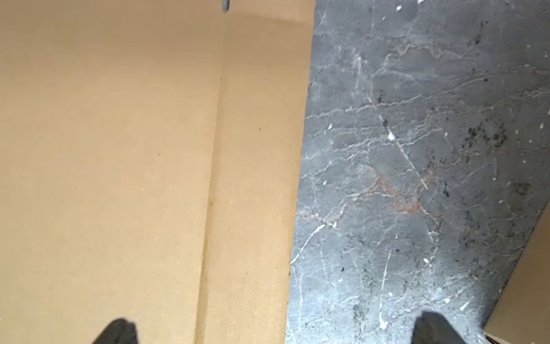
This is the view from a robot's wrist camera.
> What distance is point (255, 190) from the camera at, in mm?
237 millimeters
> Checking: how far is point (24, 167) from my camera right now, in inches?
8.2 inches
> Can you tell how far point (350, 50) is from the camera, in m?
0.252 meters
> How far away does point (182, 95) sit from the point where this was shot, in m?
0.226 meters
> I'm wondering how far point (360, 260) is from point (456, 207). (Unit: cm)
6.6 centimeters
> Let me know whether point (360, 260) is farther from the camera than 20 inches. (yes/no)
No
